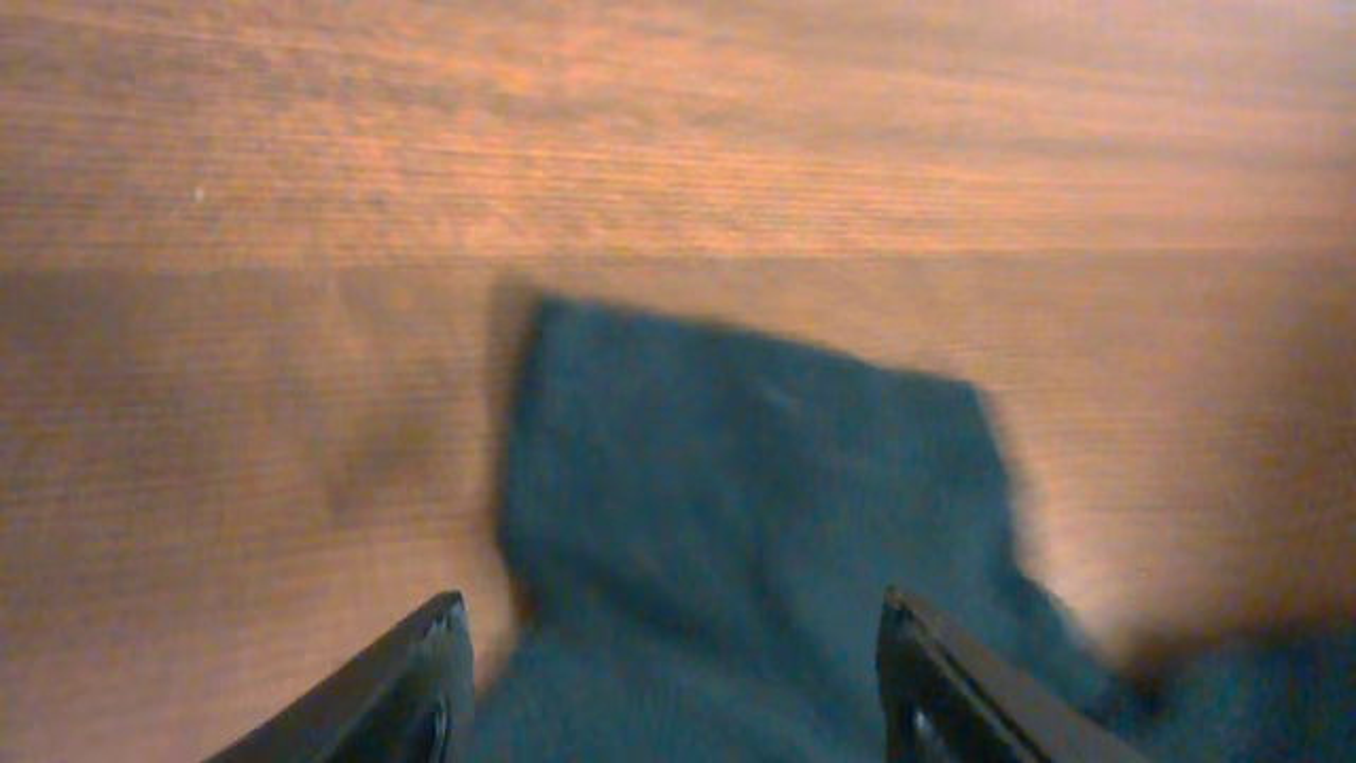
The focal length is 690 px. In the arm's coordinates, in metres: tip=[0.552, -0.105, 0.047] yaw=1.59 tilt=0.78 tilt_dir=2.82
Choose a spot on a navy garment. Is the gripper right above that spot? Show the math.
Navy garment: pixel (751, 477)
Going straight down, the gripper lands at: (595, 607)
Gap right in the picture ≈ 0.036 m
Gap up in the picture ≈ 0.028 m
Picture right, in the arm's axes = (cos(yaw), sin(yaw)) = (cos(1.59), sin(1.59)) = (-0.019, 1.000)
Picture up, in the arm's axes = (-sin(yaw), cos(yaw)) = (-1.000, -0.019)
Move = gap right · picture right + gap up · picture up = 0.036 · (-0.019, 1.000) + 0.028 · (-1.000, -0.019) = (-0.029, 0.035) m
New position = tip + move = (0.552, -0.105) + (-0.029, 0.035) = (0.523, -0.070) m
Length of the move = √((-0.029)² + 0.035²) = 0.045 m
Lined up (within 0.02 m)? 0.045 ≥ 0.02, so no
